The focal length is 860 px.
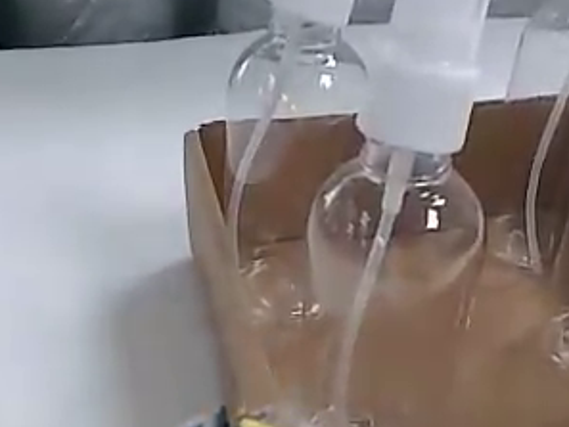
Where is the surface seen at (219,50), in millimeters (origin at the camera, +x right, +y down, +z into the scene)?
(-41, -101, 545)

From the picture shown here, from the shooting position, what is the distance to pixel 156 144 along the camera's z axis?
47.2cm

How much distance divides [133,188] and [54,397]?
138mm

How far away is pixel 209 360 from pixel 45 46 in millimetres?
331

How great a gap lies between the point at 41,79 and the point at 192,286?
0.697 feet

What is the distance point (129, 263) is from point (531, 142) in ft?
0.60

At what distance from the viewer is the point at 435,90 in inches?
8.06

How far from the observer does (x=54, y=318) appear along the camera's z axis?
36.4cm

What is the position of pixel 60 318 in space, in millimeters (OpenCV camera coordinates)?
(-95, 45, 364)

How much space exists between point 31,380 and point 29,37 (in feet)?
1.06

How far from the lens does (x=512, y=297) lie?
363mm

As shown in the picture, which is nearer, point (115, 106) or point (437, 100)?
point (437, 100)

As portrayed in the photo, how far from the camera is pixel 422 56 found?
0.663ft

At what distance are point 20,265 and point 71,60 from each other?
0.624 feet

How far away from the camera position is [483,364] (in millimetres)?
333

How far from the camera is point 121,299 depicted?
14.72 inches

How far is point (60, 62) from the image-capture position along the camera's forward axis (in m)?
0.54

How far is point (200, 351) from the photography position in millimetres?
349

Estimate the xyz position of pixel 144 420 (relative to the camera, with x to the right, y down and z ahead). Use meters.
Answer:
(-0.052, 0.077, 0.320)
